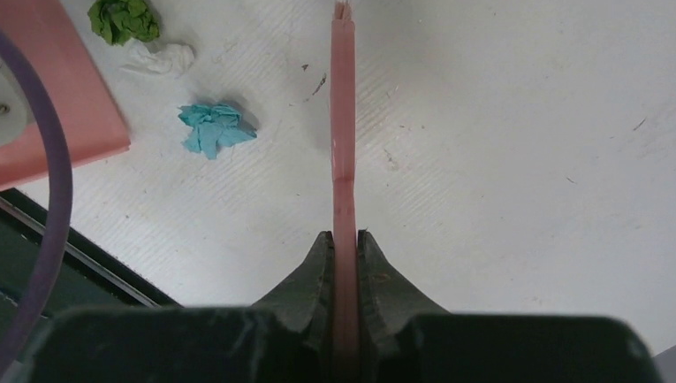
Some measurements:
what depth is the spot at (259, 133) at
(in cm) 29.0
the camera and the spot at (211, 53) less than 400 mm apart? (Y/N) Y.
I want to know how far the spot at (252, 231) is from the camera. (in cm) 32.7
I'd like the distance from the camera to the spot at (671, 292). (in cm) 38.9
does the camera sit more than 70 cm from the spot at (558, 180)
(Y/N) N.
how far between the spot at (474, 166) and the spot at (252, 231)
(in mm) 194
